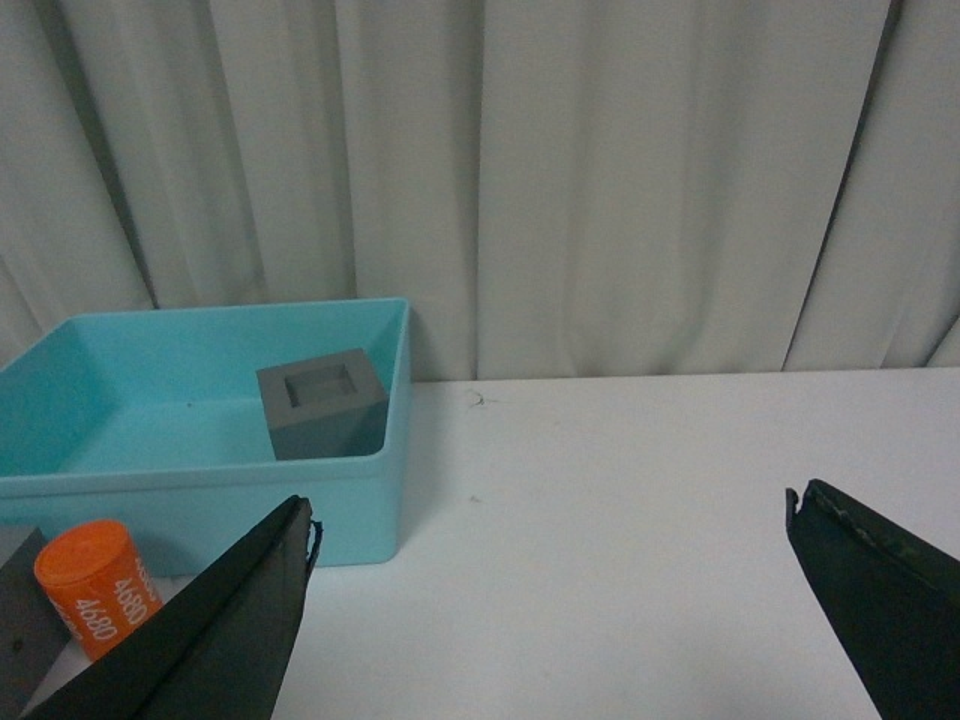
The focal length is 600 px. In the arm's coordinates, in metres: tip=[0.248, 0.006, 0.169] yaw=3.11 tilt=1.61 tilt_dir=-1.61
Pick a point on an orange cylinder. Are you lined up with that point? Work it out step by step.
Orange cylinder: at (92, 573)
Spot straight below the gripper: below the picture
Gap right in the picture ≈ -0.222 m
Gap up in the picture ≈ 0.151 m
Picture right, in the arm's axes = (cos(yaw), sin(yaw)) = (cos(3.11), sin(3.11)) = (-1.000, 0.032)
Picture up, in the arm's axes = (-sin(yaw), cos(yaw)) = (-0.032, -1.000)
Move = gap right × picture right + gap up × picture up = -0.222 × (-1.000, 0.032) + 0.151 × (-0.032, -1.000) = (0.217, -0.158) m
New position = tip + move = (0.248, 0.006) + (0.217, -0.158) = (0.465, -0.152) m
Distance to move = √(0.217² + (-0.158)²) = 0.268 m
Lined up (within 0.02 m)? 0.268 ≥ 0.02, so no
